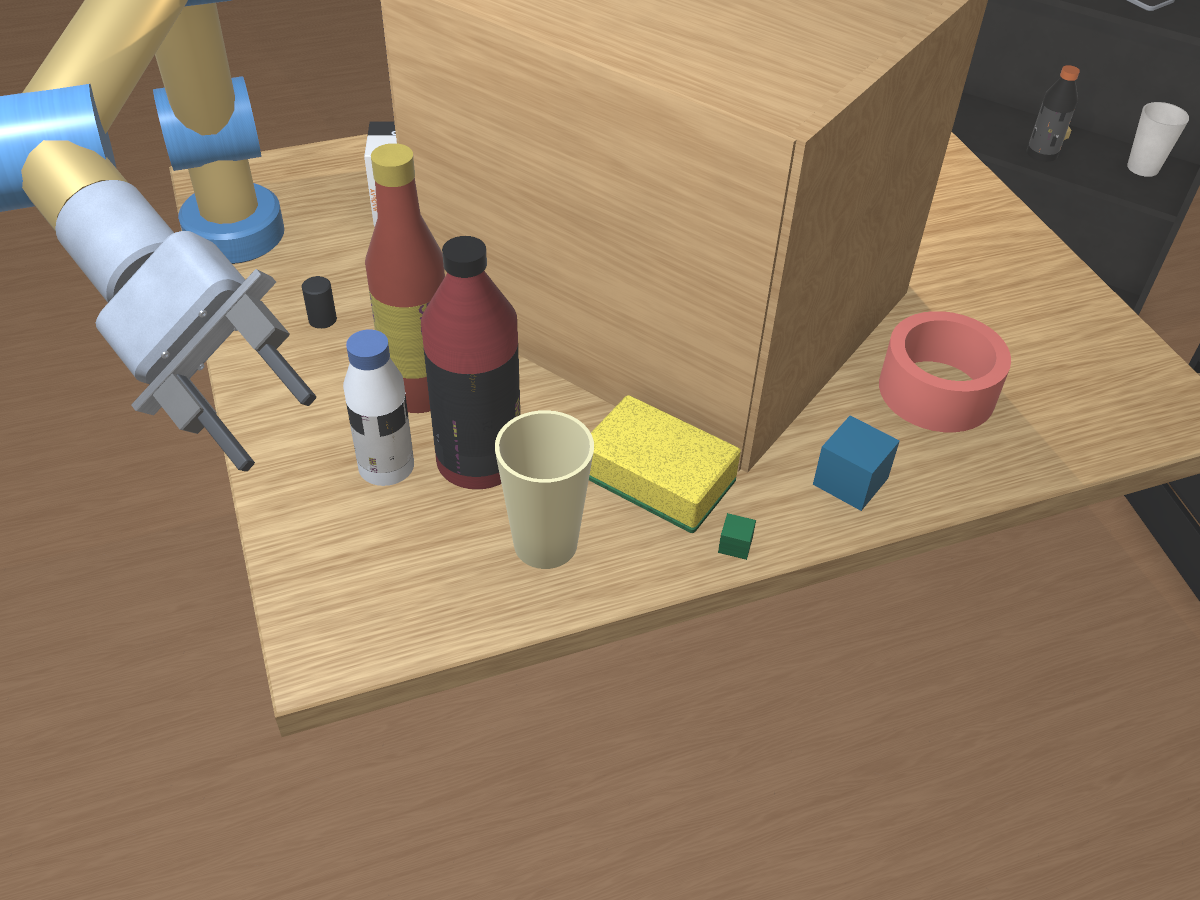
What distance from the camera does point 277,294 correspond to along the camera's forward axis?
1.088 m

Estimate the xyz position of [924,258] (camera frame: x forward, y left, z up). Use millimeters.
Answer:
(1152, -318, 188)

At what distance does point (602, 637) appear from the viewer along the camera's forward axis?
86.0cm

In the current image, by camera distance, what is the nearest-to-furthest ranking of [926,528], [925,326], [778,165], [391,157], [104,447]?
[778,165]
[391,157]
[926,528]
[925,326]
[104,447]

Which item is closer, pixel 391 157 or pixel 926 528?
pixel 391 157

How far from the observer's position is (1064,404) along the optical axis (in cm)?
101.6

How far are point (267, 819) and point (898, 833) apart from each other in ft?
2.851

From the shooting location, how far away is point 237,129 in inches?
40.66

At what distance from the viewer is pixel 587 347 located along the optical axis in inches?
38.38

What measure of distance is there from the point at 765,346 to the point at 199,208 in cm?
57.5

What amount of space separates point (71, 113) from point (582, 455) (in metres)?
0.401

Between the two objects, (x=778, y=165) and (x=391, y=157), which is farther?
(x=391, y=157)

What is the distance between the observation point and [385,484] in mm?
930

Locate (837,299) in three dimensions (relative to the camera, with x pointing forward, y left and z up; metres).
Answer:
(0.937, -0.189, 0.120)

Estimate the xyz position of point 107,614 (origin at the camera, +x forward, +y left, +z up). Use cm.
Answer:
(183.7, 76.9, -25.7)

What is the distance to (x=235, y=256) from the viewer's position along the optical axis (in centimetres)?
110.7

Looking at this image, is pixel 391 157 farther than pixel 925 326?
No

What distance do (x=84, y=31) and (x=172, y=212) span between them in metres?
1.880

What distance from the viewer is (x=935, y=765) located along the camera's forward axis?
169.7cm

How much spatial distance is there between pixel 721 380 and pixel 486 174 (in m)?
0.246

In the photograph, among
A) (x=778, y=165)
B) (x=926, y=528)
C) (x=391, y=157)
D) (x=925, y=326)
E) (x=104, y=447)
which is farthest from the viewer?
(x=104, y=447)

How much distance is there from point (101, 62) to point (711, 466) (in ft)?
1.680

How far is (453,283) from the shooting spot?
0.811 metres
